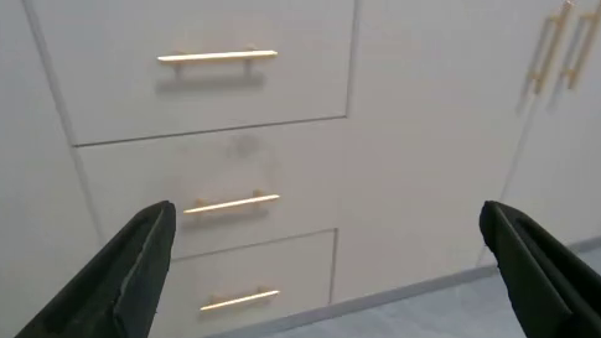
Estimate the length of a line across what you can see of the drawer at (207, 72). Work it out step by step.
Real span ≈ 40.0 cm
Edges: (53, 72), (347, 72)
Apparent span = 347 - 53 = 294 px
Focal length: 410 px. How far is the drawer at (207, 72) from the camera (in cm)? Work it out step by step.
Distance = focal length × real span / apparent span = 410 × 40.0 / 294 = 55.8 cm
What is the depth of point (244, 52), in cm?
55.6
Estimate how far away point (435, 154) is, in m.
0.79
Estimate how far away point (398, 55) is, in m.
0.64
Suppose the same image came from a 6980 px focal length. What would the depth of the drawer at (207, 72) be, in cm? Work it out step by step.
Distance = focal length × real span / apparent span = 6980 × 40.0 / 294 = 949.7 cm
